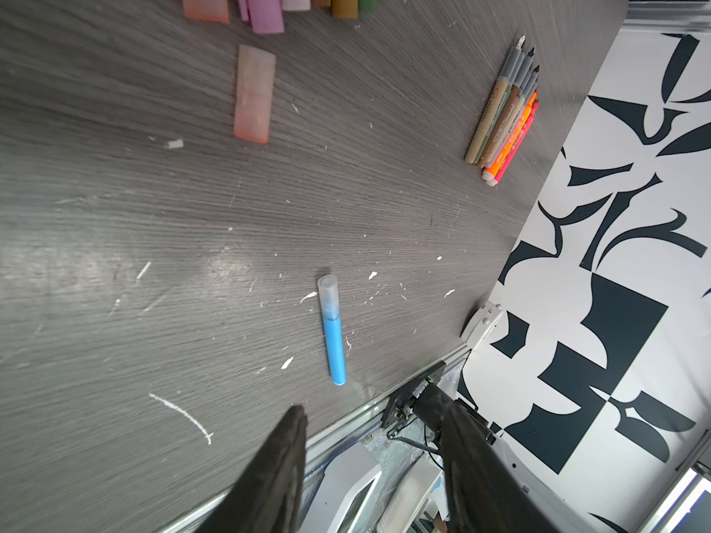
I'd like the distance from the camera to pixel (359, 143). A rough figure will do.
Close to 20cm.
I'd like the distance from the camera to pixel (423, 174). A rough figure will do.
Close to 28cm.
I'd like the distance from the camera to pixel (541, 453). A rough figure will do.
Close to 71cm.
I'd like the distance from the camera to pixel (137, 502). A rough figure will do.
Close to 21cm.
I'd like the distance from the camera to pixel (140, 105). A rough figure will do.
Close to 12cm.
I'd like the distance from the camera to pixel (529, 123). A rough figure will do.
Close to 38cm.
